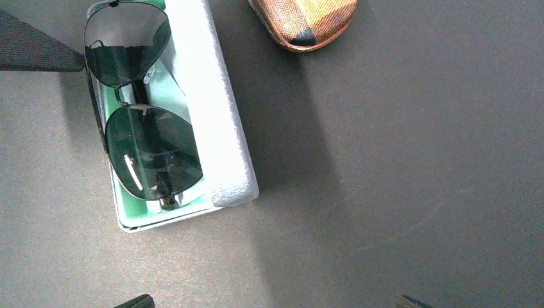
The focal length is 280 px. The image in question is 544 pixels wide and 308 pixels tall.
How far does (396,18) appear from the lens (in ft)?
0.66

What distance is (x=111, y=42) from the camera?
17.1 centimetres

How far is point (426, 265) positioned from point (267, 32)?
188 mm

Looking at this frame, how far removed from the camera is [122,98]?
0.17m

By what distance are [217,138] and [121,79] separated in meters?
0.09

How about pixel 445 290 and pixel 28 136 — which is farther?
pixel 28 136

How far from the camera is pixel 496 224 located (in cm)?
16.9

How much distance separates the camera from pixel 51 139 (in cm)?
19.6

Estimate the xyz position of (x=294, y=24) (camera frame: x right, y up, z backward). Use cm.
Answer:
(1.6, 8.0, -17.1)

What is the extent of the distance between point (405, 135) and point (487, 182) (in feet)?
0.19

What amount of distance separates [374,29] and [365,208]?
0.13 meters

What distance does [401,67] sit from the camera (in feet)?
0.63

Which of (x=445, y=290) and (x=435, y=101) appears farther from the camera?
(x=435, y=101)

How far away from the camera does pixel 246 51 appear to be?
0.661 feet

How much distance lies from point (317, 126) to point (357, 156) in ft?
0.11

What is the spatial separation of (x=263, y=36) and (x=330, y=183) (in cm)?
11.6

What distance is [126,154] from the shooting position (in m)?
0.16

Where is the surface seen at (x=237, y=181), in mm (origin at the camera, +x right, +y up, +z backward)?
(-13, -11, -119)

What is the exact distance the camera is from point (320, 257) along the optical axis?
17.1 centimetres

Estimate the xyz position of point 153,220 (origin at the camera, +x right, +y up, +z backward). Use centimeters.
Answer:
(-6.8, -3.8, -16.2)
